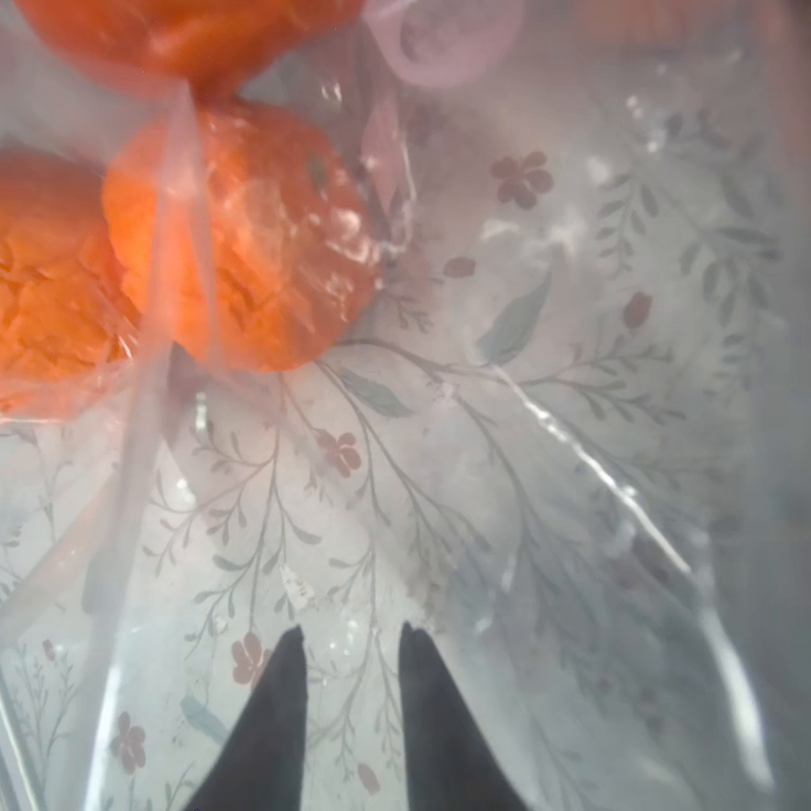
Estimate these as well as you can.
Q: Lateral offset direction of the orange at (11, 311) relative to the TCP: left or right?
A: Left
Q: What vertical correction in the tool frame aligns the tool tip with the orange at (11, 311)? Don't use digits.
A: Up by two inches
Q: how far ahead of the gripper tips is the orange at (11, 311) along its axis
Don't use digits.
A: Two inches
